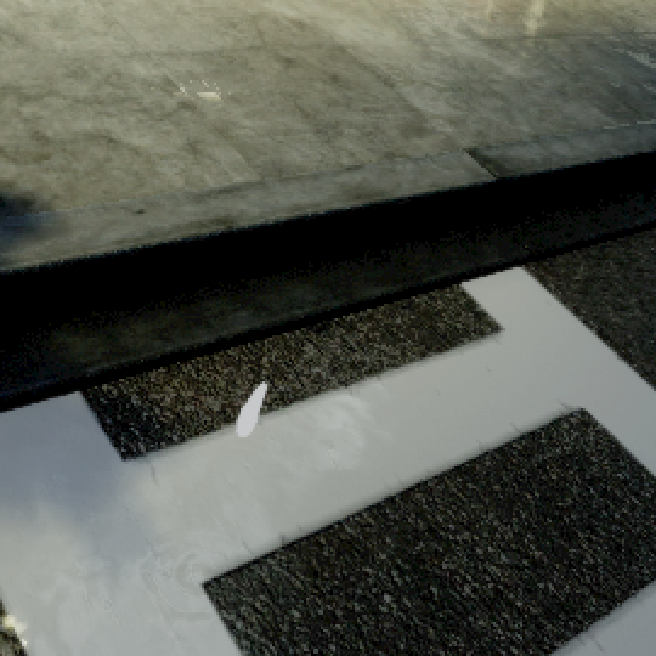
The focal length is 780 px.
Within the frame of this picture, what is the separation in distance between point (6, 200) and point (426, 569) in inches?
89.7

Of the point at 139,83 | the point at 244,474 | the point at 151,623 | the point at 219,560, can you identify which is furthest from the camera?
the point at 139,83

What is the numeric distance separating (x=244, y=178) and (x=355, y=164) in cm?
62

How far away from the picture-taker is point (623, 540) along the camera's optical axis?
2.89m

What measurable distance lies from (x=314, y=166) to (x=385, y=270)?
672 mm

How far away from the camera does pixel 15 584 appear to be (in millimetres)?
2541

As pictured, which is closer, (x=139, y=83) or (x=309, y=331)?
(x=309, y=331)

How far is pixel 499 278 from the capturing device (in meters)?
4.15

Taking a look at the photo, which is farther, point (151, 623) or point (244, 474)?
point (244, 474)

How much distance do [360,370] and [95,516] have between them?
1242 millimetres

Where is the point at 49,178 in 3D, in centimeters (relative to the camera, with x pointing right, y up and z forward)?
(-113, 60, 374)

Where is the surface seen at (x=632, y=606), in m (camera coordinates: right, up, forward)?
(1.14, -1.04, 2.66)

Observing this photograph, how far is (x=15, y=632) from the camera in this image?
2.42 m

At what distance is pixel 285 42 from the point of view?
523cm

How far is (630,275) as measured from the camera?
172 inches

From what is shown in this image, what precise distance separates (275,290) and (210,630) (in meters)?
1.66

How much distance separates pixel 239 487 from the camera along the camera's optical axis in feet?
9.54

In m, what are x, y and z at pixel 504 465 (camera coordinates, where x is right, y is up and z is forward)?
(0.74, -0.58, 3.13)

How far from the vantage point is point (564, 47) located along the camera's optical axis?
6138mm

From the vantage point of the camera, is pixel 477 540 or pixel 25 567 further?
pixel 477 540

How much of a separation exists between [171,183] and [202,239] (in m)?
0.43

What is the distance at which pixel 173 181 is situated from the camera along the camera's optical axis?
3.87 metres

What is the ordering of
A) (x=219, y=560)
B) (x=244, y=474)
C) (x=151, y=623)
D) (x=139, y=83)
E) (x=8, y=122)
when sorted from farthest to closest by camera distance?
(x=139, y=83)
(x=8, y=122)
(x=244, y=474)
(x=219, y=560)
(x=151, y=623)
